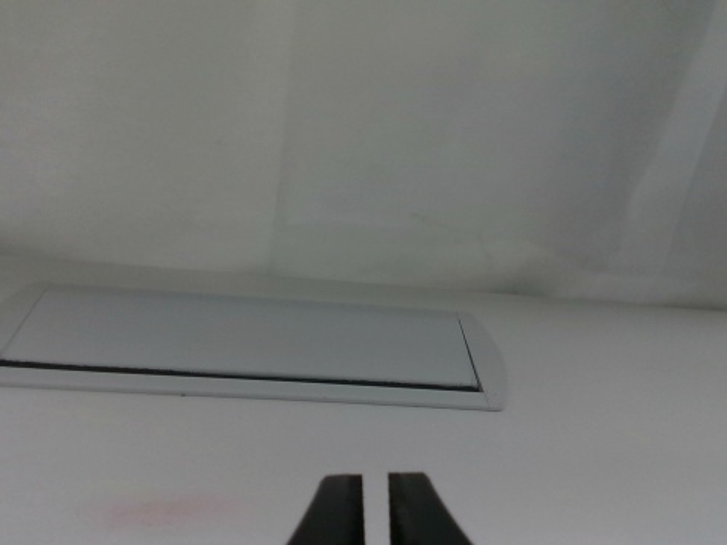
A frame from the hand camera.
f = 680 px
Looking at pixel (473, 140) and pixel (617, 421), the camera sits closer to pixel (617, 421).
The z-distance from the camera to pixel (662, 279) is 0.579 meters.
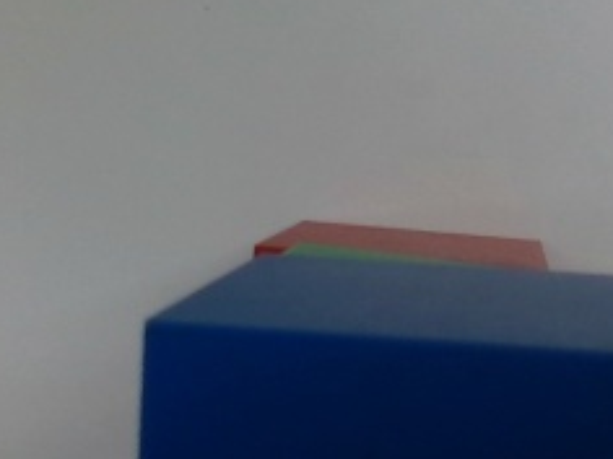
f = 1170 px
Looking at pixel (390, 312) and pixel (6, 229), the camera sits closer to pixel (390, 312).
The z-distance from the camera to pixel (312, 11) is 0.236 meters.
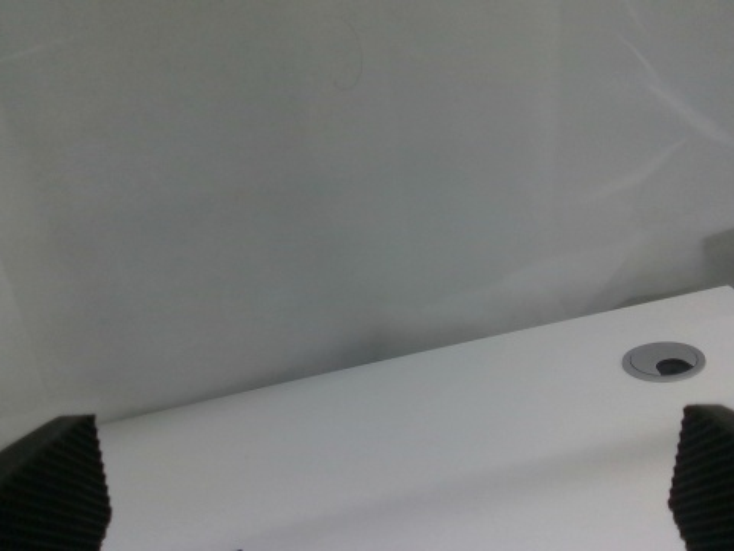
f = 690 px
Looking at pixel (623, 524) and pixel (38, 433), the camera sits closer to pixel (38, 433).
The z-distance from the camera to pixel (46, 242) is 0.565 meters.
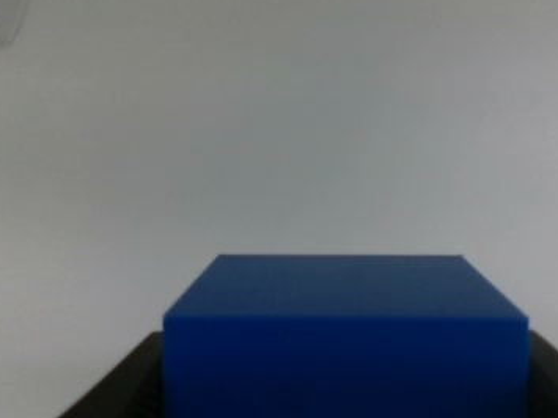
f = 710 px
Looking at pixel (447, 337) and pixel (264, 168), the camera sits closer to pixel (447, 337).
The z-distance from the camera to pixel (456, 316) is 0.109 meters.
